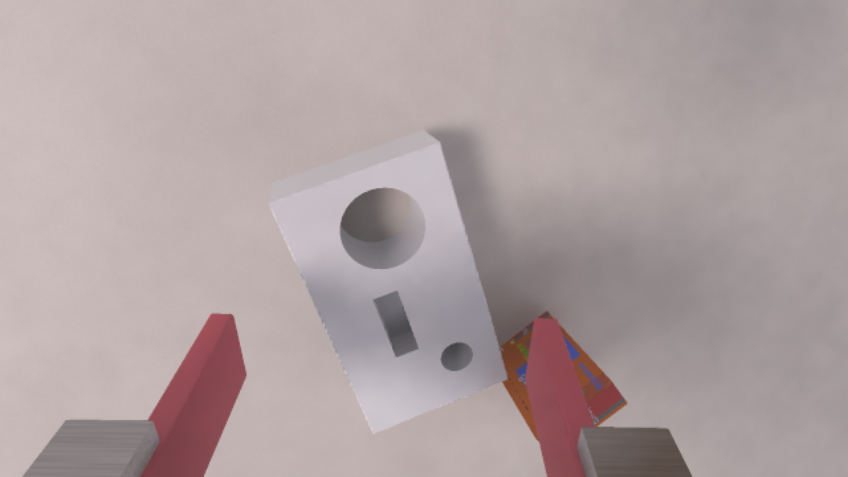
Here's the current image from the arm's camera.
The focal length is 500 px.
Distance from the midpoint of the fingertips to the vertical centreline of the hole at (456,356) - 1.6 in
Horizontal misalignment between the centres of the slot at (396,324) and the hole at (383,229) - 1.4 in
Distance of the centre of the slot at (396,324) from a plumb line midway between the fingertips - 0.6 in
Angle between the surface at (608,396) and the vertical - 89°
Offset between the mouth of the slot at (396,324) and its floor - 0.5 in
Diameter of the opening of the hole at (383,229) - 1.1 in
